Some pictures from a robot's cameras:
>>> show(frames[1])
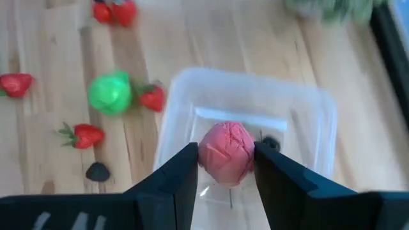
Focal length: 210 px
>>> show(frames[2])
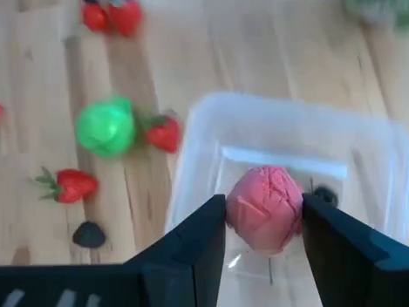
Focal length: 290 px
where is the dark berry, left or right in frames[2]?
Left.
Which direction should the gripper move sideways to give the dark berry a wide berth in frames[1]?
Right.
